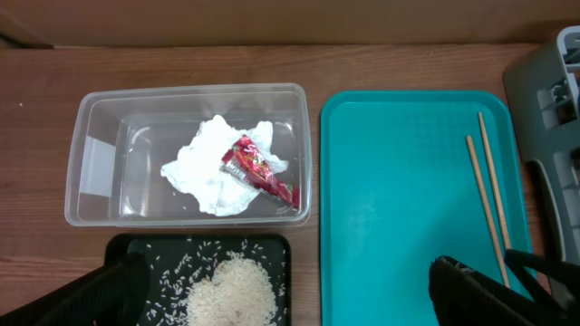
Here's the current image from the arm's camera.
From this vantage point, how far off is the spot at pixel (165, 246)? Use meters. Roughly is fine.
0.46m.

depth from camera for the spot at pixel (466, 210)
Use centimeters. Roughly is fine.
45cm.

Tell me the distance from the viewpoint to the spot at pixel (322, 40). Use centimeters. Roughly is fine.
52cm.

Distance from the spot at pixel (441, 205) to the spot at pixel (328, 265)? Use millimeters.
200mm.

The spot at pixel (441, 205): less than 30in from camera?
Yes.

